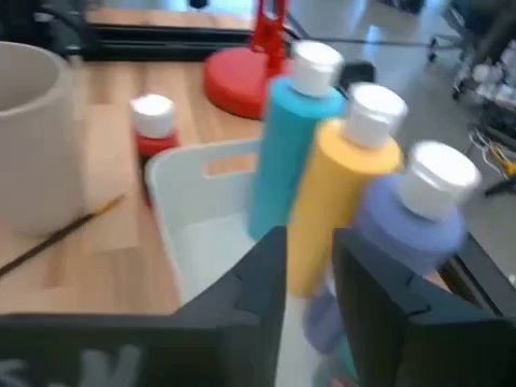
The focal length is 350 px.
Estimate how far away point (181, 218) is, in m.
0.289
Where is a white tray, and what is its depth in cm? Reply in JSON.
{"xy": [200, 202], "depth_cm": 29.0}
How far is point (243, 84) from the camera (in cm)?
43.2
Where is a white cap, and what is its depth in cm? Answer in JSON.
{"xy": [441, 178], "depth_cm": 14.0}
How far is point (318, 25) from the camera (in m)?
3.059
